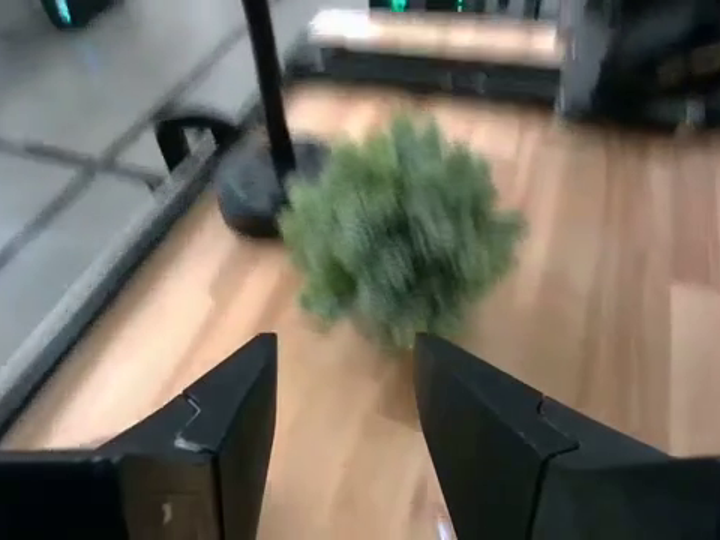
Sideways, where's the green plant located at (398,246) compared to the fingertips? 3.6 centimeters to the right.
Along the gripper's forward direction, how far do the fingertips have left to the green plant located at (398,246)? 15.5 centimeters.
